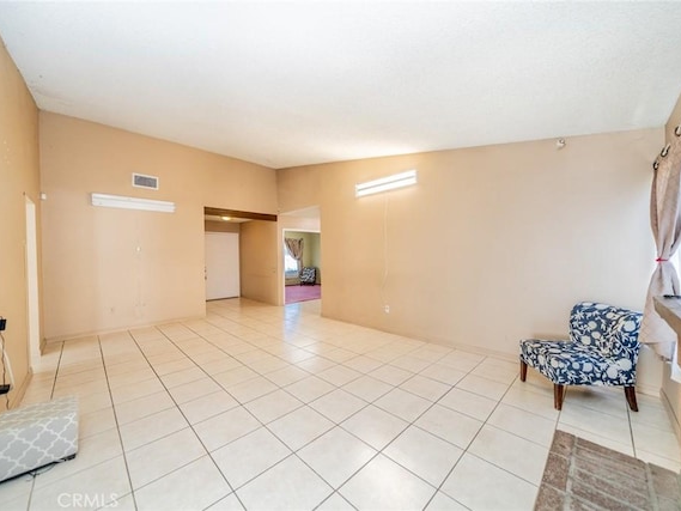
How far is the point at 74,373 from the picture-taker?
3.06m

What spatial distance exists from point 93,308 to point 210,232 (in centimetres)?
355

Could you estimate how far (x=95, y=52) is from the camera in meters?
2.34

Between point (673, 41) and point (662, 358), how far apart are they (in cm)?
228

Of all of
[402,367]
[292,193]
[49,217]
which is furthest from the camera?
[292,193]

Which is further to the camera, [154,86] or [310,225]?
[310,225]

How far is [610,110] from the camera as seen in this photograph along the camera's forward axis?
244 centimetres

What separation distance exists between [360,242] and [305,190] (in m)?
1.86

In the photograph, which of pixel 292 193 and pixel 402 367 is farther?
pixel 292 193

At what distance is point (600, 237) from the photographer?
2.85 meters

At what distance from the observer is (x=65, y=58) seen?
2.49 m

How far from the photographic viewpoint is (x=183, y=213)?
5.18m

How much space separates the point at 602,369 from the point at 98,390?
15.2ft

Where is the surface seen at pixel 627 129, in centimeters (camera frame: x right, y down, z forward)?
(284, -124, 271)

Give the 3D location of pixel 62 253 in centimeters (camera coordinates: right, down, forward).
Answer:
(-403, -3, 404)

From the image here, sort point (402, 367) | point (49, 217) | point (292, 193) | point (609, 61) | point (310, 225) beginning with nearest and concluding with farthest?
1. point (609, 61)
2. point (402, 367)
3. point (49, 217)
4. point (292, 193)
5. point (310, 225)

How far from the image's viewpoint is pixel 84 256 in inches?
166

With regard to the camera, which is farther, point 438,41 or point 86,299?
point 86,299

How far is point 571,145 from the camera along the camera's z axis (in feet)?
9.79

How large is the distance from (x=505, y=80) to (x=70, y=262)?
19.1 feet

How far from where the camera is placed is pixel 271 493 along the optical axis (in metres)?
1.57

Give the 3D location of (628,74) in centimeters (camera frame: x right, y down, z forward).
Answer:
(210, -131, 199)

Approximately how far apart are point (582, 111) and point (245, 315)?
19.7 feet
